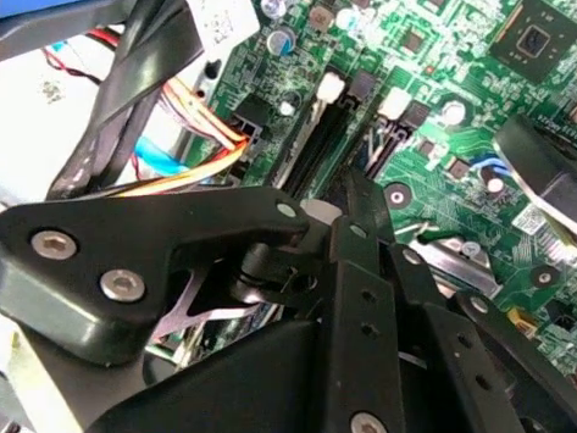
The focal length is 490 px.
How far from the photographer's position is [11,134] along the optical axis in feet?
0.717

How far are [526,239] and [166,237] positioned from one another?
0.514 feet

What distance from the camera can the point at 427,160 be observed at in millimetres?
181

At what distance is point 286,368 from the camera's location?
79mm

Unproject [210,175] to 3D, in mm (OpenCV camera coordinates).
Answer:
(-26, -14, 166)

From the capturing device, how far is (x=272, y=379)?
0.075 m

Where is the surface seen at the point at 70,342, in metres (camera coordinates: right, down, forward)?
(-0.032, 0.019, 0.073)

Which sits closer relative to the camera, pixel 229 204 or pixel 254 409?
pixel 254 409

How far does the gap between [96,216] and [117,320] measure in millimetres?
25

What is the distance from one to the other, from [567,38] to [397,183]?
0.246 ft

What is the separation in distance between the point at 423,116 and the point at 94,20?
0.097 m

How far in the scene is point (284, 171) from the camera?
177mm

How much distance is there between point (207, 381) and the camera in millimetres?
71

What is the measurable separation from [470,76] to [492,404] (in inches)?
4.73

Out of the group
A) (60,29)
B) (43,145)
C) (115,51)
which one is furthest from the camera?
(43,145)

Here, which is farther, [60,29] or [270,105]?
[270,105]

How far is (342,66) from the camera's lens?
16.8 centimetres

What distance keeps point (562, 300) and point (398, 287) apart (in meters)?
0.131

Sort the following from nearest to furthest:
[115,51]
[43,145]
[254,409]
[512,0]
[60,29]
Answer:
[254,409]
[60,29]
[115,51]
[512,0]
[43,145]

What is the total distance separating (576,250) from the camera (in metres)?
0.111

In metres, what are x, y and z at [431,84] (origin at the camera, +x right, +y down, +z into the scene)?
(0.050, -0.046, 0.167)

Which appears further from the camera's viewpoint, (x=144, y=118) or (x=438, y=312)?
(x=144, y=118)

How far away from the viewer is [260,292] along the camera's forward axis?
119 mm
